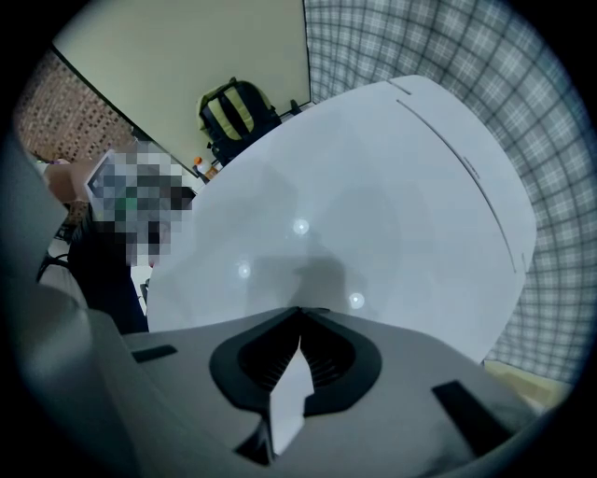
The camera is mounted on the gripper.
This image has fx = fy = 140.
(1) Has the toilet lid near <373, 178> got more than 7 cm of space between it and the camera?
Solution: yes
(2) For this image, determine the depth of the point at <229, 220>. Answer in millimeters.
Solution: The camera is 127 mm from the point at <229, 220>.
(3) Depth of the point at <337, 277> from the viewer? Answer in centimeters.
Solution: The point at <337, 277> sits about 11.4 cm away.
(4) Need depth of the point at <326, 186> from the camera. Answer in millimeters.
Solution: 119 mm.
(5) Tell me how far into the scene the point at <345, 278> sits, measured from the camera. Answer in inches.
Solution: It's 4.4 in away.
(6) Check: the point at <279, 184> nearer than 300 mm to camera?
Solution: yes
